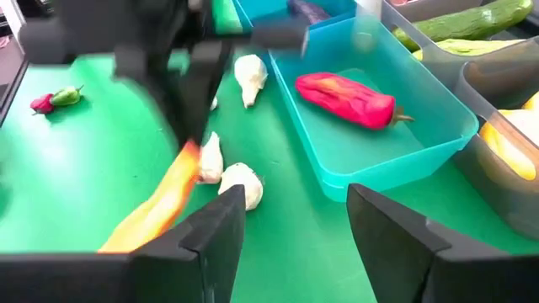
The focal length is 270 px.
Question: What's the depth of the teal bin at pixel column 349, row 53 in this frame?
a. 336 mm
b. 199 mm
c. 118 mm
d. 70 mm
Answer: a. 336 mm

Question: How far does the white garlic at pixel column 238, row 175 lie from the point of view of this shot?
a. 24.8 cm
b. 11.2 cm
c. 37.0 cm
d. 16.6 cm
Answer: a. 24.8 cm

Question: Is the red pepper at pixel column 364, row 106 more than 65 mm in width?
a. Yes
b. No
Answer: b. No

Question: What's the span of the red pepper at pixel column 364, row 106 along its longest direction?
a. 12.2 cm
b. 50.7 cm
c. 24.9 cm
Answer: a. 12.2 cm

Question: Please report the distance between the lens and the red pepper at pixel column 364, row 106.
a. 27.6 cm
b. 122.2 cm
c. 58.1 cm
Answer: a. 27.6 cm

